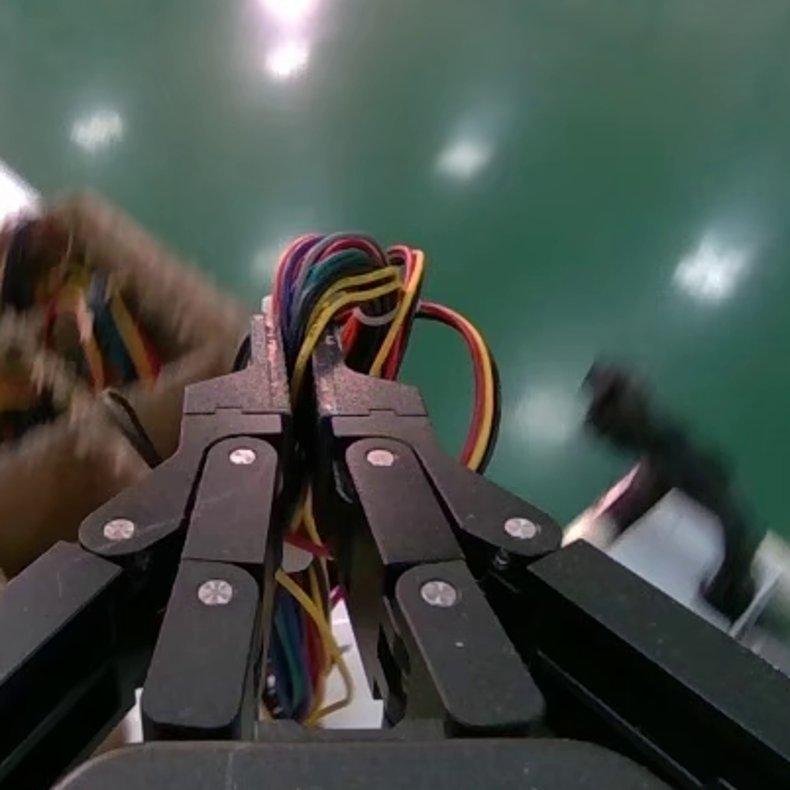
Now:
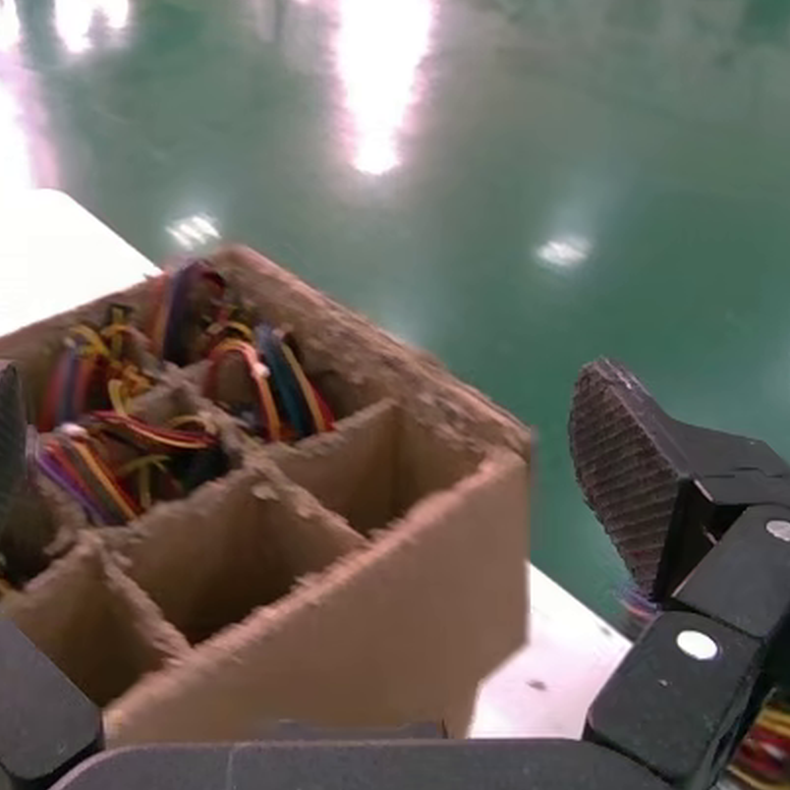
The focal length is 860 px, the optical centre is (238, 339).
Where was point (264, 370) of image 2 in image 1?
[90, 332]
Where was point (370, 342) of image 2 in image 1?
[198, 291]
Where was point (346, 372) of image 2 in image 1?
[175, 317]
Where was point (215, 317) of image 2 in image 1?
[56, 265]
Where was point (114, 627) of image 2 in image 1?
out of view
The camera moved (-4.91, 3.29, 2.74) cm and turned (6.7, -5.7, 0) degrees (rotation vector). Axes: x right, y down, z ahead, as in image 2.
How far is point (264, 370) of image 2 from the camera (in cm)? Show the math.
In image 1: (90, 332)
Lens distortion: small
Corrected for the turn = (90, 332) rotated by (-6.7, 5.7, 0) degrees = (176, 432)
Parallax in x = 176 − 264 = -88 px
Pixels from centre = 176 − 238 = -62 px
Depth = (focal length × move right − pixels from centre × move ahead) ÷ parallax = (860 × (-4.91) − (-62) × 2.74) ÷ (-88) = (-4222.6 − (-169.88)) ÷ (-88) = -4052.72 ÷ (-88) = 46.1 cm
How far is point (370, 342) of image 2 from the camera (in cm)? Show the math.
In image 1: (198, 291)
Lens distortion: small
Corrected for the turn = (198, 291) rotated by (-6.7, 5.7, 0) degrees = (284, 392)
Parallax in x = 284 − 370 = -86 px
Pixels from centre = 284 − 238 = 46 px
Depth = (focal length × move right − pixels from centre × move ahead) ÷ parallax = (860 × (-4.91) − 46 × 2.74) ÷ (-86) = (-4222.6 − 126.04) ÷ (-86) = -4348.64 ÷ (-86) = 50.6 cm
